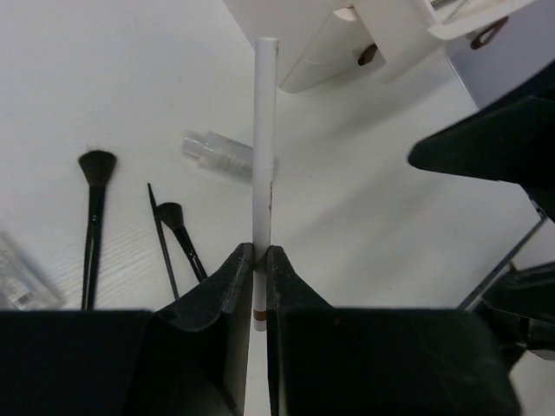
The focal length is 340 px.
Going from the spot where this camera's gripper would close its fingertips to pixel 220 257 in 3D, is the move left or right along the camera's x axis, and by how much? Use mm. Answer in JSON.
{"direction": "left", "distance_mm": 59}

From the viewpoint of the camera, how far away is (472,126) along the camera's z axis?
0.173 metres

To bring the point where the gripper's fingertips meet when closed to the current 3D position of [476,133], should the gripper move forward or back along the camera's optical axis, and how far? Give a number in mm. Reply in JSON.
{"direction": "forward", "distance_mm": 26}

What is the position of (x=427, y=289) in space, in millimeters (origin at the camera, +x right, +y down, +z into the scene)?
(229, 115, 506)

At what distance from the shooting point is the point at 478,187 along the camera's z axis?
590 millimetres

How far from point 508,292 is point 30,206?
0.405m

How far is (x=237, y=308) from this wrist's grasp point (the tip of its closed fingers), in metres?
0.054

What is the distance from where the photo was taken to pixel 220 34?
46.7 cm

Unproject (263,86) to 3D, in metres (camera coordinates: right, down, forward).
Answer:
(-0.004, -0.043, 0.114)

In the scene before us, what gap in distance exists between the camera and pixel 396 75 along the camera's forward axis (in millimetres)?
343

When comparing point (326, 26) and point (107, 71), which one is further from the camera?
point (107, 71)

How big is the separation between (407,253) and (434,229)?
0.072 meters

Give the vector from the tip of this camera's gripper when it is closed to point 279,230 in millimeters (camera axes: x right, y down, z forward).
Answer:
(12, 4, 290)

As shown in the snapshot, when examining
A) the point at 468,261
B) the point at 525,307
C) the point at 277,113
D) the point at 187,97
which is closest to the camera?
the point at 525,307

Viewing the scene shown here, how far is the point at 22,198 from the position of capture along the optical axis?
1.127 ft

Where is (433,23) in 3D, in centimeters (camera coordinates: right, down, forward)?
(13.6, -16.3, 28.7)

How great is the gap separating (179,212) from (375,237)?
0.277 metres

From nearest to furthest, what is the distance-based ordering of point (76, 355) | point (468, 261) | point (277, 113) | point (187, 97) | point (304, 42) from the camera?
1. point (76, 355)
2. point (304, 42)
3. point (187, 97)
4. point (277, 113)
5. point (468, 261)

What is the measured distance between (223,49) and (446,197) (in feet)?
1.370

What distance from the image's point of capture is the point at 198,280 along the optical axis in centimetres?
39.1

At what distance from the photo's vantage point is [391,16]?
1.024 ft

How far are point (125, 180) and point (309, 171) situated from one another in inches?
9.32

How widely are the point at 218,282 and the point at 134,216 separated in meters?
0.314

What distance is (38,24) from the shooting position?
384 millimetres

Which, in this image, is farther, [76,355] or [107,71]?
[107,71]

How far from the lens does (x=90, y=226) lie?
0.354m

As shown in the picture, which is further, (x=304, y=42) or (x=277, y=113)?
(x=277, y=113)
